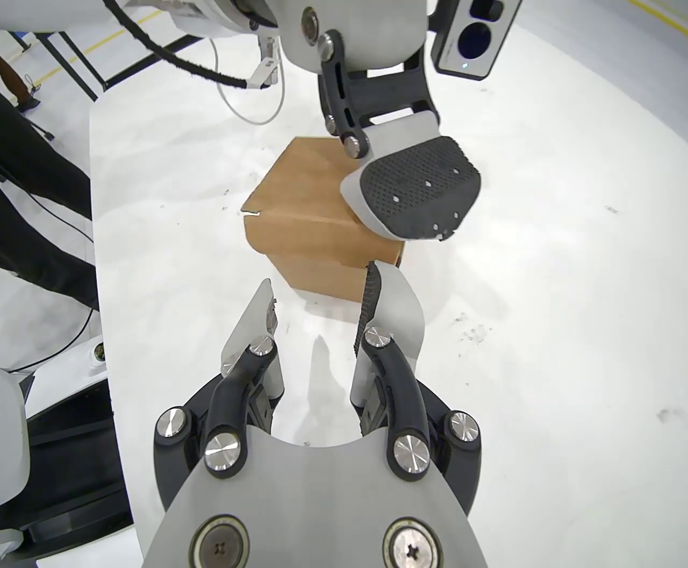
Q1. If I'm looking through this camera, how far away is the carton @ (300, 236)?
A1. Somewhere near 13.4 cm.

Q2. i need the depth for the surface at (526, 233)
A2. Close to 20.5 cm.

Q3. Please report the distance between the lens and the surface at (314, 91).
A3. Somewhere near 31.0 cm.

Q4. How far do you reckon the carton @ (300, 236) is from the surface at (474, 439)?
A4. ~10.8 cm

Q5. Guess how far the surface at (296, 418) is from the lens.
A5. Somewhere near 18.6 cm.

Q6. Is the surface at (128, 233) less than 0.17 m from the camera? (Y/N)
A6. N

